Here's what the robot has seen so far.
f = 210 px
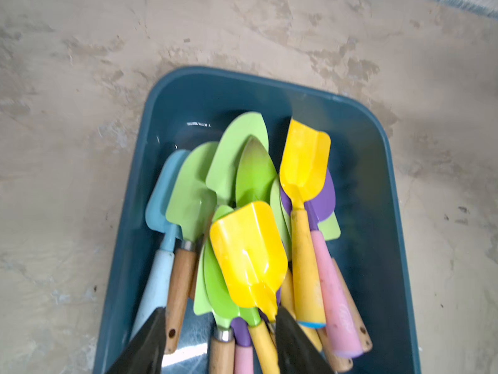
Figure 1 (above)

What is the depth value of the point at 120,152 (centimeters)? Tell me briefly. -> I'd say 21.4 centimeters.
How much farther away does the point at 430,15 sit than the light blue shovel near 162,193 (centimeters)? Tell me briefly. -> About 21.1 centimeters.
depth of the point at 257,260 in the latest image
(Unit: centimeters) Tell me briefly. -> Depth: 20.4 centimeters.
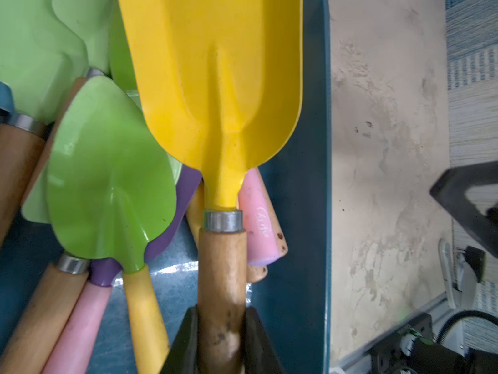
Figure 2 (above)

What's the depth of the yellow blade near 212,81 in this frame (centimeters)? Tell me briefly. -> I'd say 8.8 centimeters.
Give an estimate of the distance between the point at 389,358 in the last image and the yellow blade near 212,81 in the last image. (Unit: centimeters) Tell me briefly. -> I'd say 47.5 centimeters.
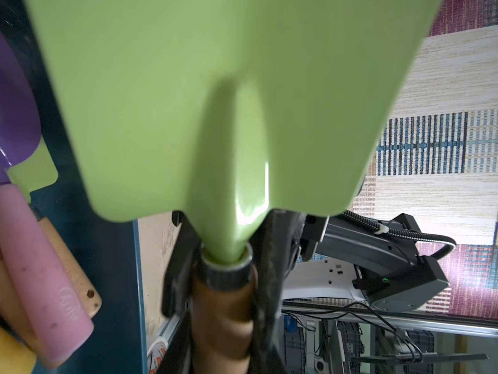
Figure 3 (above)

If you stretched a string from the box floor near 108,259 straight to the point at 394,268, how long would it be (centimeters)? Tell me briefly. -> ~35.2 centimeters
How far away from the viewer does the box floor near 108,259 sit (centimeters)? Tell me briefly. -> About 16.7 centimeters from the camera.
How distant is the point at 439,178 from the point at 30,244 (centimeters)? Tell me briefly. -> Around 85.6 centimeters, point to point.
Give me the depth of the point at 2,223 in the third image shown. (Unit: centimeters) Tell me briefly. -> Depth: 10.6 centimeters.
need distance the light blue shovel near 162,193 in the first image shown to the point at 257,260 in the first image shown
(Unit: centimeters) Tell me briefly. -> Looks like 10.7 centimeters.
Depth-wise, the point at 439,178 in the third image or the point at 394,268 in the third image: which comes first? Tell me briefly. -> It looks like the point at 394,268 in the third image is nearer.
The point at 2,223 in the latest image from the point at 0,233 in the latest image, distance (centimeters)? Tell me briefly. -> They're about 0.6 centimeters apart.
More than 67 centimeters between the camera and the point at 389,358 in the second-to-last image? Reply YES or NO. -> NO
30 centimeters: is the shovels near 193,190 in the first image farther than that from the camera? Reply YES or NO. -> NO
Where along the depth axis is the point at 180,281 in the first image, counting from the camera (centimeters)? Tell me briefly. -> I'd say 19.1 centimeters.
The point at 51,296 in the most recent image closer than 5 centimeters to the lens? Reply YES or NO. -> NO
